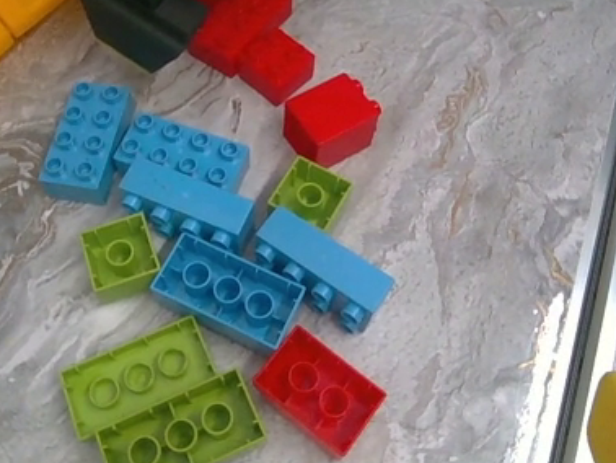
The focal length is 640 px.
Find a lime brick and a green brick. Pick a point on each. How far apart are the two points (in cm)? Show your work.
Lime brick: at (312, 191), depth ≈ 31.9 cm
Green brick: at (113, 387), depth ≈ 28.2 cm
Offset across the image ≈ 12.5 cm
Depth offset = 31.9 - 28.2 = 3.7 cm
Distance = sqrt(offset across the image^2 + depth offset^2) = sqrt(12.5^2 + 3.7^2) = 13.0 cm
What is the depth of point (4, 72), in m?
0.38
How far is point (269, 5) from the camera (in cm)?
38.1
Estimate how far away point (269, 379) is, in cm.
27.3
